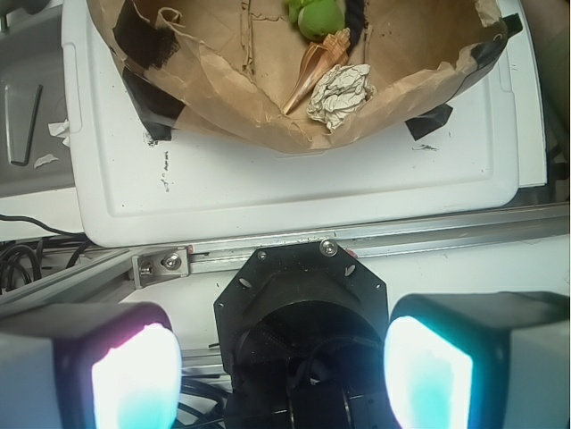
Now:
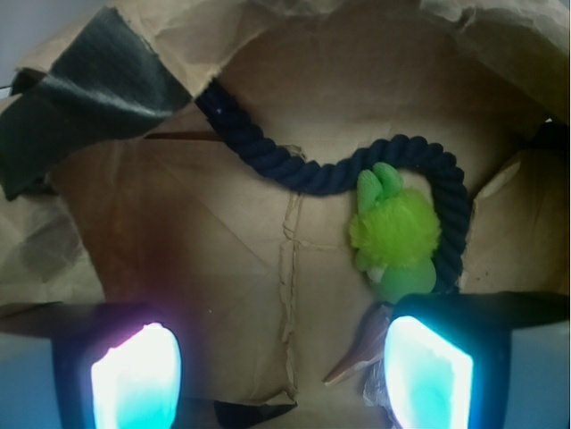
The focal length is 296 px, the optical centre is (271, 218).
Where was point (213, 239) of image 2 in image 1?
[196, 16]
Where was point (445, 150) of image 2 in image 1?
out of view
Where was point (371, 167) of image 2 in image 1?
out of view
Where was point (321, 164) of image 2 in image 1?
out of view
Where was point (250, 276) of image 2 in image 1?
[221, 38]
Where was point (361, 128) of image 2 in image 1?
out of view
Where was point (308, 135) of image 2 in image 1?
out of view
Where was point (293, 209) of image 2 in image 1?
out of view
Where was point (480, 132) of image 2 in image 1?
out of view
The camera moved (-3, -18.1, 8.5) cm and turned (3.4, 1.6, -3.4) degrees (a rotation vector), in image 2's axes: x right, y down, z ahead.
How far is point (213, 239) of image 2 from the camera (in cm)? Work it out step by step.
Same point in image 1: (196, 16)
Lens distortion: too large to triangulate
Estimated depth ≈ 17.5 cm
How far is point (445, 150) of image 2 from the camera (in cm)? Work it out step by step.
Same point in image 1: out of view, so can't triangulate
Estimated depth ≈ 17.3 cm
